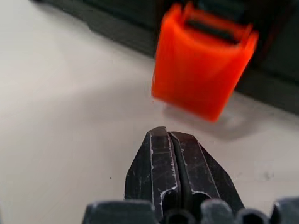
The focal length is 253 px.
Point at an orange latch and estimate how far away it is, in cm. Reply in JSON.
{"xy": [202, 61], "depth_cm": 7.3}
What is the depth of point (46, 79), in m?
0.120
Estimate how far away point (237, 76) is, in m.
0.073
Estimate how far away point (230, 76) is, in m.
0.073
